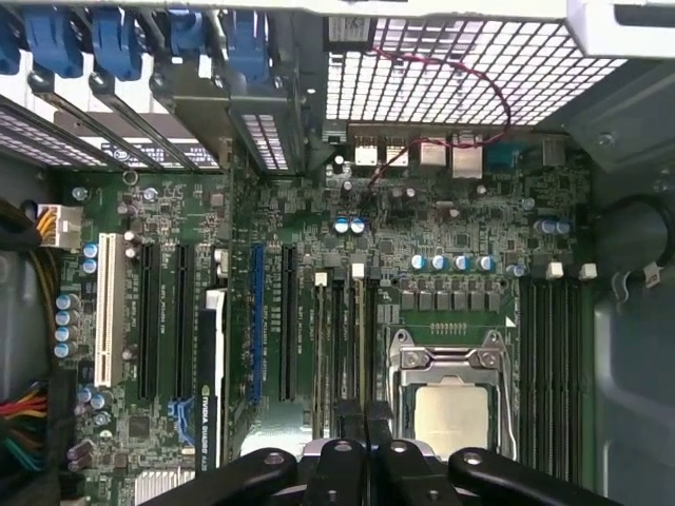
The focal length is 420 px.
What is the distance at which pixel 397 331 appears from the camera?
0.250 metres

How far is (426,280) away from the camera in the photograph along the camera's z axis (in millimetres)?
252

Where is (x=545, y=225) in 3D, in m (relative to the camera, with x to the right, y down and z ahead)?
(0.125, -0.020, 0.248)

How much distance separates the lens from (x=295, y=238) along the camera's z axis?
0.252m

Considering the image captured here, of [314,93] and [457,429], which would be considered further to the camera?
[457,429]

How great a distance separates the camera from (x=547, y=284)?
0.250m

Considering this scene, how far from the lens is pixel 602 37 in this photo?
0.121m

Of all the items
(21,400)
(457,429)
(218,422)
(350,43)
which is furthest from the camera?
(457,429)

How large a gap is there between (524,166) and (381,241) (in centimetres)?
9.9

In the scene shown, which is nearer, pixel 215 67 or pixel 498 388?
pixel 215 67

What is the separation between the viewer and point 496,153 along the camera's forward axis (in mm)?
247

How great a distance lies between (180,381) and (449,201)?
19.0cm

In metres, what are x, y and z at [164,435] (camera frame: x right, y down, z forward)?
(-0.101, 0.104, 0.243)

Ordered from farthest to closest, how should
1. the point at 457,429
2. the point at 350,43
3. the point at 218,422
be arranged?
the point at 457,429 → the point at 218,422 → the point at 350,43

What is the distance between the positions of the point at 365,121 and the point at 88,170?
6.48 inches

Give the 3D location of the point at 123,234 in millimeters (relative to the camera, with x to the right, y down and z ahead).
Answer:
(-125, -15, 246)

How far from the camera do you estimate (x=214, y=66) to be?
14.1cm

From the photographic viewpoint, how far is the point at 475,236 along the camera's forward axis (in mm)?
255

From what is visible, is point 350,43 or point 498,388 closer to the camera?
point 350,43

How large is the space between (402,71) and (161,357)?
0.662 feet

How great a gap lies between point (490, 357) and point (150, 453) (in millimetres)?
209

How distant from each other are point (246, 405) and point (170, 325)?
0.071m

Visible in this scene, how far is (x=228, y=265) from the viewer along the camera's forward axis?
0.179m
